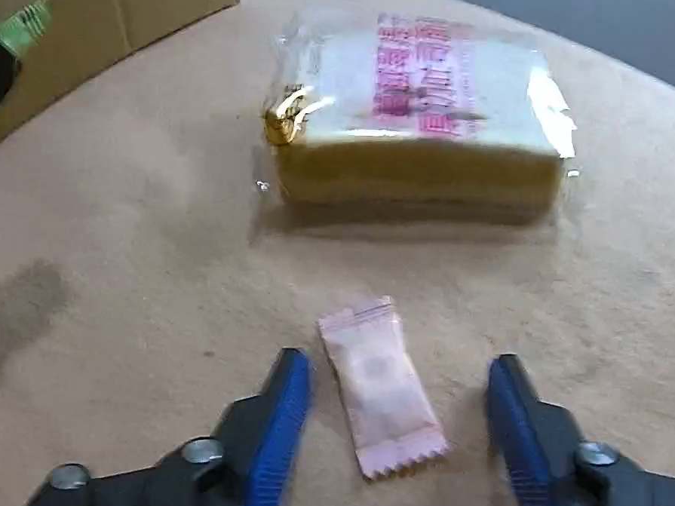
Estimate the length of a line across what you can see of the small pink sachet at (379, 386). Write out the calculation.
Physical size ≈ 2.1 cm
Edges: (343, 399), (416, 373)
Size in pixels = √((416 − 343)² + (399 − 373)²) = 77 px
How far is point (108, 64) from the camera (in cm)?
23.0
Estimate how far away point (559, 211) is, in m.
0.175
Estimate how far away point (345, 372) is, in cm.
12.3
